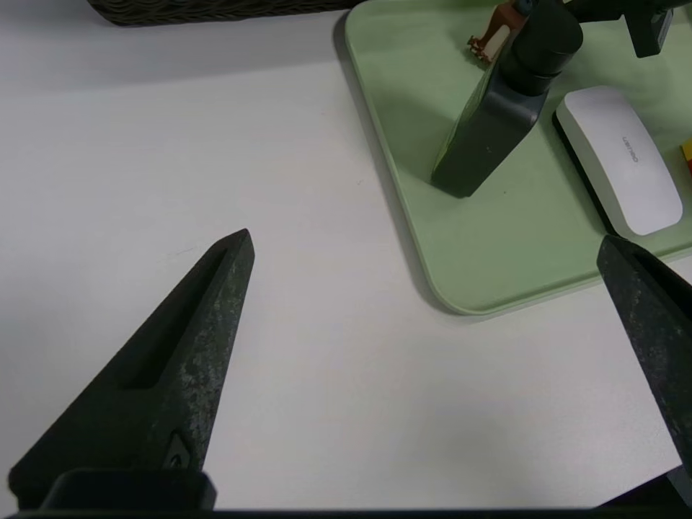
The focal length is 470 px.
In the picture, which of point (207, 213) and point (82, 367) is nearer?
point (82, 367)

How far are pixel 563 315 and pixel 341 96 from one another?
0.773 feet

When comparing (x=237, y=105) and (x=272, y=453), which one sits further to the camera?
(x=237, y=105)

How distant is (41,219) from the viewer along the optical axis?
11.81 inches

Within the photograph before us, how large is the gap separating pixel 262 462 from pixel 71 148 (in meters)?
0.233

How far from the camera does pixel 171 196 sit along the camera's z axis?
31.5 cm

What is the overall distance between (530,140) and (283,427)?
0.288 meters

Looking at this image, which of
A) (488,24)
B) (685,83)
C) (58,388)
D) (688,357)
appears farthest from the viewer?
(685,83)

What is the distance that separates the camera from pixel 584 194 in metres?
0.362

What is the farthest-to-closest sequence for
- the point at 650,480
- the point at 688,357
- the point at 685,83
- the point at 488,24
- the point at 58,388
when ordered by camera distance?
the point at 685,83 > the point at 488,24 > the point at 650,480 > the point at 58,388 > the point at 688,357

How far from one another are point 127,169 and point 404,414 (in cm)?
24.0

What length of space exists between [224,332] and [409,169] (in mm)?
267

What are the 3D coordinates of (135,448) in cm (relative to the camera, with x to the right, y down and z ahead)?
(-2.9, 2.6, 6.6)

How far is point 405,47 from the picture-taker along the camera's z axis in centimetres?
38.0

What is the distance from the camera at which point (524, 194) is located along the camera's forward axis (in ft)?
1.160

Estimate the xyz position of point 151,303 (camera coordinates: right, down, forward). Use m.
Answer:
(-0.117, 0.027, 0.293)

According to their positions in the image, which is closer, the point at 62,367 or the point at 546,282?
the point at 62,367

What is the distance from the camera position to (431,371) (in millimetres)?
303

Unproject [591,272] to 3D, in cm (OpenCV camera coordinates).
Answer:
(18.9, 1.0, 34.1)

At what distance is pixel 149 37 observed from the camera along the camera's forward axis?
350 millimetres

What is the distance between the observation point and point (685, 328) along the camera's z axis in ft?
0.264

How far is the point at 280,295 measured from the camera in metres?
0.305

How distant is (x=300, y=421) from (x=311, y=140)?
0.194 m
